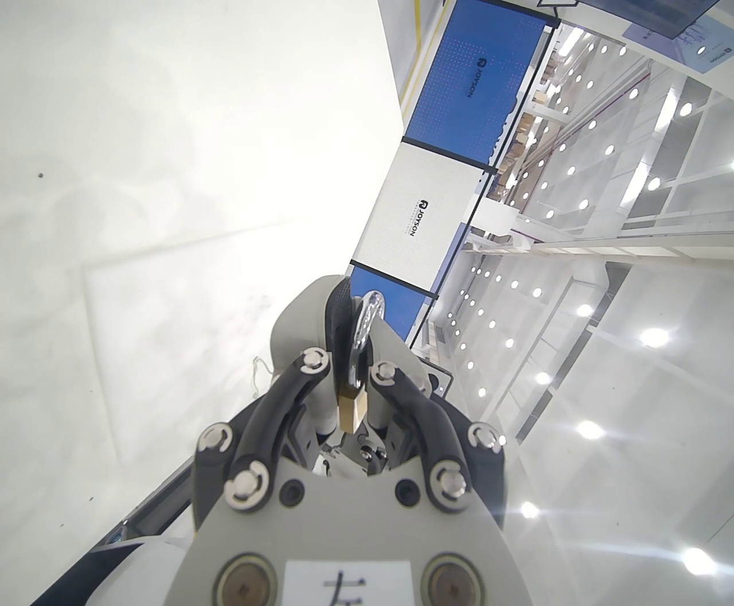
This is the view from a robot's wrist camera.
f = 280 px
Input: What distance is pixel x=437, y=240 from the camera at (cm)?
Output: 285.8 centimetres.
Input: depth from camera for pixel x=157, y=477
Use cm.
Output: 30.4 centimetres.
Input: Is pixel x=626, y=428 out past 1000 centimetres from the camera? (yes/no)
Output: No.
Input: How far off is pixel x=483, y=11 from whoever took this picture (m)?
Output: 2.246 metres.
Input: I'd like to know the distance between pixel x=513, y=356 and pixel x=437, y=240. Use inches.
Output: 335.6 inches.
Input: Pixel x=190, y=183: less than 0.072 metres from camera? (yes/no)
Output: No.
